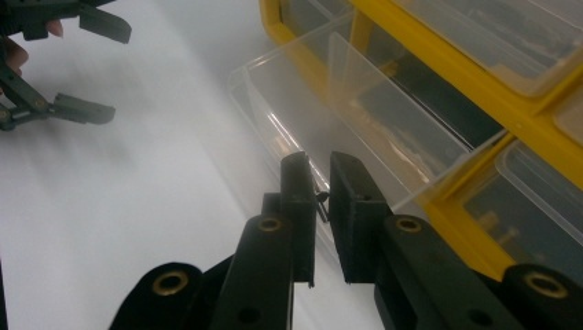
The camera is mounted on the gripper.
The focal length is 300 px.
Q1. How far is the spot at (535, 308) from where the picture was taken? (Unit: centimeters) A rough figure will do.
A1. 5

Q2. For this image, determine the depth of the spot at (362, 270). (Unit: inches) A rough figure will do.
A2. 3

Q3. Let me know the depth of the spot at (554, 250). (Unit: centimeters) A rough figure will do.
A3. 16

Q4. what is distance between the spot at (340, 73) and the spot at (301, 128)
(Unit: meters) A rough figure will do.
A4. 0.07

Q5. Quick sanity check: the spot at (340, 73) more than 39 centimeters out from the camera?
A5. no

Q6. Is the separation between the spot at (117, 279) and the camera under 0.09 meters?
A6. no

